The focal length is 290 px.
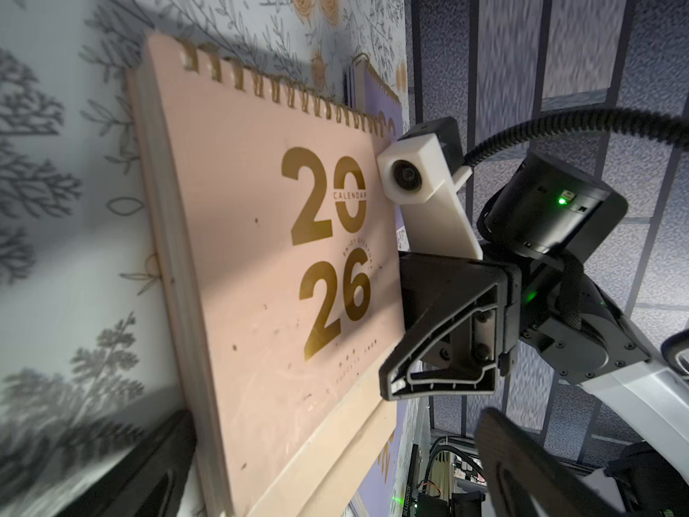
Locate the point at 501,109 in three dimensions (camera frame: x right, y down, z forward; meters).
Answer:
(0.256, -0.230, 0.486)

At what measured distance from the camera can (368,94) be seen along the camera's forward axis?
222 millimetres

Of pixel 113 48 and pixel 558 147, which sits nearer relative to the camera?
pixel 113 48

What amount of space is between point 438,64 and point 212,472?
57.7 centimetres

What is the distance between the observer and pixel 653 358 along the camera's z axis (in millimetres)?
215

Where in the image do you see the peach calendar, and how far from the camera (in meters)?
(255,402), 0.097 meters

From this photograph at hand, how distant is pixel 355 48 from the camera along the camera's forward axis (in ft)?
0.781

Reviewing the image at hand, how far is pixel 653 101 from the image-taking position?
0.423 meters

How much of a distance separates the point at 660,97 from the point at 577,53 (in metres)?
0.125

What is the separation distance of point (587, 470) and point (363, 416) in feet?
3.048

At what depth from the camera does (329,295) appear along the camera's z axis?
0.137m

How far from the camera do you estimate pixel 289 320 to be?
0.111 metres

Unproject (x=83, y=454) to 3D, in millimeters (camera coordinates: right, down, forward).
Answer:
(-65, 45, 69)

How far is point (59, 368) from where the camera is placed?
64 mm

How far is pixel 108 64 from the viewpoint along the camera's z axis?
0.072 m

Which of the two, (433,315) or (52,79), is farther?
(433,315)

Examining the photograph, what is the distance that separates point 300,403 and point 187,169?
91 millimetres

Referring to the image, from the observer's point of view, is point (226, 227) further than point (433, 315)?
No

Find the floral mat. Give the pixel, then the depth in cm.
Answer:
(26,224), 5.9 cm
